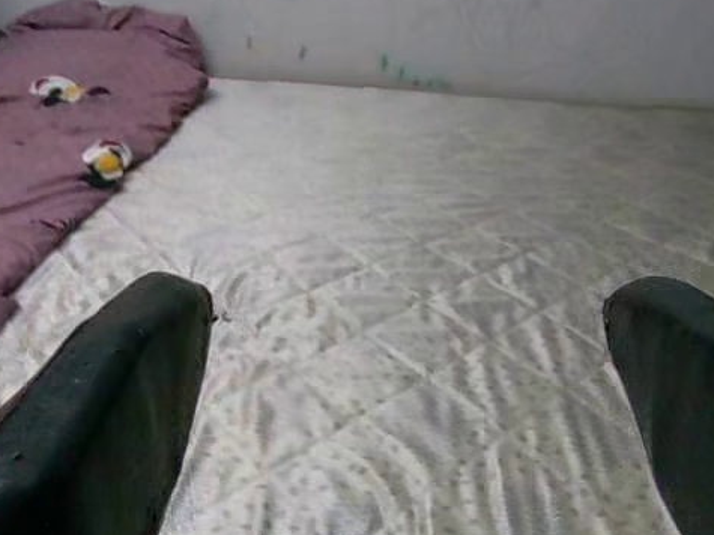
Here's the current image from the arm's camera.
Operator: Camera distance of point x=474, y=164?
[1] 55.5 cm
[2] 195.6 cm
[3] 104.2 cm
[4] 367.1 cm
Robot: 3
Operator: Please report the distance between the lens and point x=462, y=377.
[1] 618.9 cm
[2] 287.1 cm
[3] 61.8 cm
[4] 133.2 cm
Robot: 3
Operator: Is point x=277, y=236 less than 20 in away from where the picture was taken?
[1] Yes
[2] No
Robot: 2
